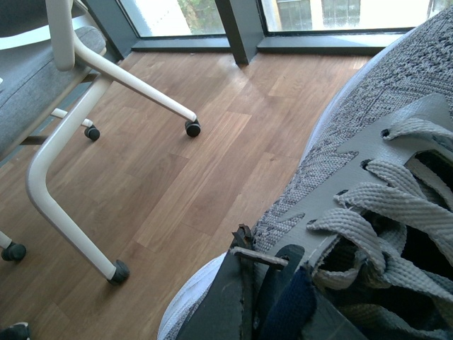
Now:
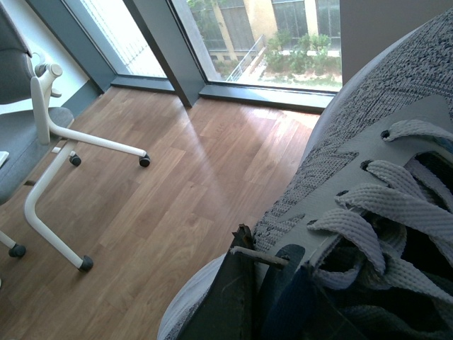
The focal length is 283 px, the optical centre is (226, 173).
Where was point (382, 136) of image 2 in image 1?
on the gripper
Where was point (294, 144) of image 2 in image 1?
hidden
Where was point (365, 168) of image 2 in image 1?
on the gripper
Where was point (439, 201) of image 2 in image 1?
on the gripper
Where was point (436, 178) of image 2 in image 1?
on the gripper
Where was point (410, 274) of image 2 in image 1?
on the gripper
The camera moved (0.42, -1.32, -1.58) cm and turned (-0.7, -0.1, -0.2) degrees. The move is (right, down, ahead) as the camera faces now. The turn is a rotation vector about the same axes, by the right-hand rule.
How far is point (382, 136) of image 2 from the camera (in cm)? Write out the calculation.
In image 1: it moves with the camera, so can't triangulate
Estimated depth ≈ 9.6 cm
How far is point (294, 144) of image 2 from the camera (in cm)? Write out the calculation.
In image 1: hidden, so can't triangulate
Estimated depth ≈ 108.3 cm
